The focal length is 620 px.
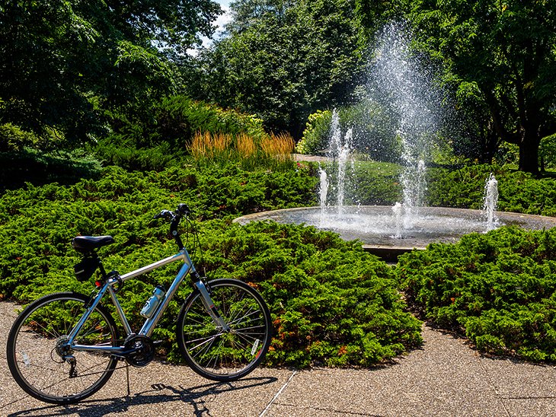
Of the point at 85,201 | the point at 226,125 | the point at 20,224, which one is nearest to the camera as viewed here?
the point at 20,224

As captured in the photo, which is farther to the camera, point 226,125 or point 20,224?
point 226,125

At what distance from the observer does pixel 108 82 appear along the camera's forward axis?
13281 millimetres

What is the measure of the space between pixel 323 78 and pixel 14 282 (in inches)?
1227

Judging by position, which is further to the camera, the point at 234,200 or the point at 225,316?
the point at 234,200

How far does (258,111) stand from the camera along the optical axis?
34.4 meters

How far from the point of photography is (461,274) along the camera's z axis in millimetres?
5520

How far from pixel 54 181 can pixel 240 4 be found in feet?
174

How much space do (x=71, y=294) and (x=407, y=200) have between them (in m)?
9.22

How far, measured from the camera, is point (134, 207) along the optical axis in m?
8.02

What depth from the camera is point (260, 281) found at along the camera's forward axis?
17.0 ft

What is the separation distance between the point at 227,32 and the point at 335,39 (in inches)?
1142

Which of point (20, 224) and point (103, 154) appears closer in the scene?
point (20, 224)

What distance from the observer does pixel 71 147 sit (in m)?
13.1

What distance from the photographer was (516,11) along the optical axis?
14.9 metres

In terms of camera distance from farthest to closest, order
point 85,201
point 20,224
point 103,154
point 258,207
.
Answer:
1. point 103,154
2. point 258,207
3. point 85,201
4. point 20,224

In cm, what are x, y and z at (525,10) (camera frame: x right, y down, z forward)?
(588, -472, 1484)

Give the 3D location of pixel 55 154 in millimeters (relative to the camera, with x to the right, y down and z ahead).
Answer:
(-5137, -1256, 14391)

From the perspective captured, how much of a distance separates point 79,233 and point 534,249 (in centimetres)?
476

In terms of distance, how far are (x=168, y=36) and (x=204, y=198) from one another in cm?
1662

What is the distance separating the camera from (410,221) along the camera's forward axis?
32.6ft

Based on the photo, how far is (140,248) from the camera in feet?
21.3

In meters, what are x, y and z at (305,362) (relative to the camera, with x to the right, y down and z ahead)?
(0.19, 1.07, 4.34)
